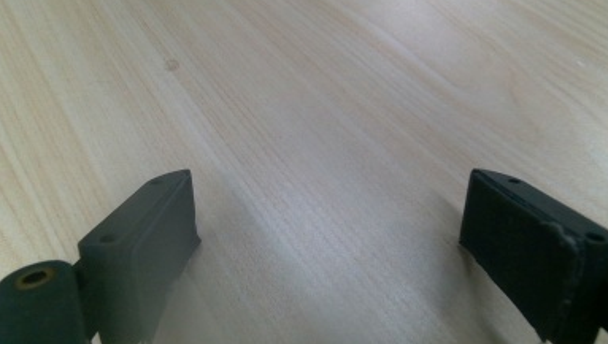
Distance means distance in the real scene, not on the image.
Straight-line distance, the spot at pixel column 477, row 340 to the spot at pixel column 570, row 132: 82 mm.
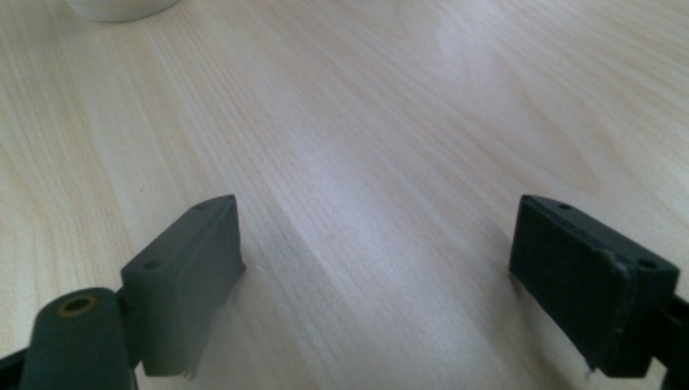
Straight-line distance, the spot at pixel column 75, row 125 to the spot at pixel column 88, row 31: 57 mm.
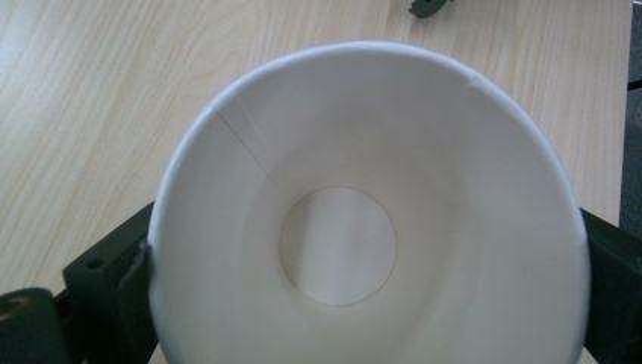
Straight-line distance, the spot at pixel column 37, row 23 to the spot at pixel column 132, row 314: 229 mm.
